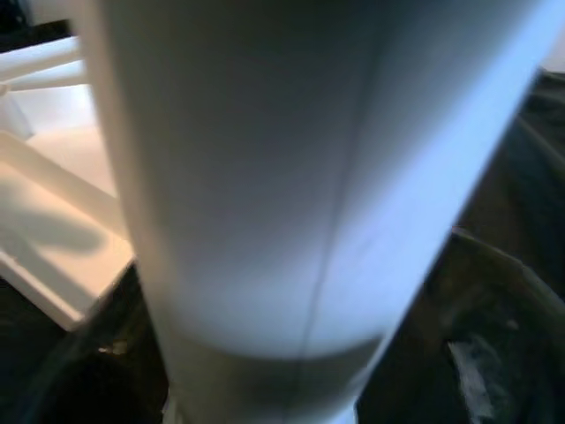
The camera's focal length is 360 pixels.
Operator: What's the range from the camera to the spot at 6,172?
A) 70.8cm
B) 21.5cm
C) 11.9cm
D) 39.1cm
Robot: B)
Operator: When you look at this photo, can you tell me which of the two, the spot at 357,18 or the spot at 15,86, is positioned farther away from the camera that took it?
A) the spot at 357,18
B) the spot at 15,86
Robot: B)
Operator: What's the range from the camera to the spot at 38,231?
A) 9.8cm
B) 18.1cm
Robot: B)
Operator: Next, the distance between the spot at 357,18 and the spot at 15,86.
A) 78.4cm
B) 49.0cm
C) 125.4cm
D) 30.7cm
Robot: D)
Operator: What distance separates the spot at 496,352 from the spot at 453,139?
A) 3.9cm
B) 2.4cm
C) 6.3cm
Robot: A)
